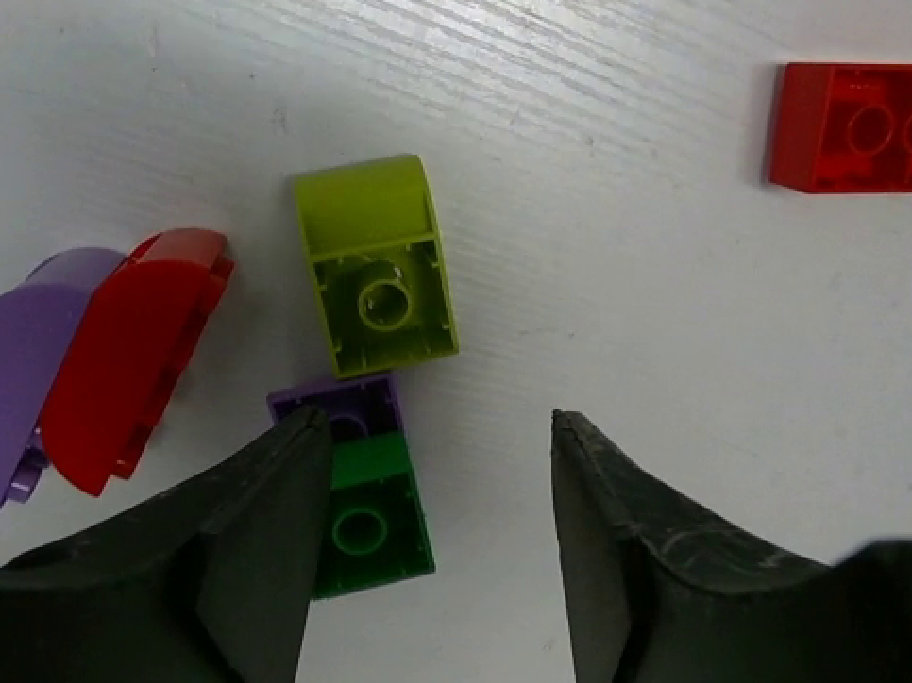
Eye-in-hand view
Side offset from my fingertips to the red lego at (860, 129)? Measure in millimetres. Answer in a sentence.
Answer:
The horizontal offset in the image from the tool tip to the red lego at (860, 129) is 103 mm to the right.
What's the straight-line gap from fingertip to the square green brick at (372, 246)? Measure in millimetres. Answer in a sentence.
Answer:
Measured at the fingertips, my distance to the square green brick at (372, 246) is 47 mm.
How far in the gripper's pointing direction does the red lego at (860, 129) lie beyond the fingertips? Measure in millimetres. Answer in a sentence.
Answer:
Depth-wise, along the approach, the red lego at (860, 129) lies in front of the fingers by 77 mm.
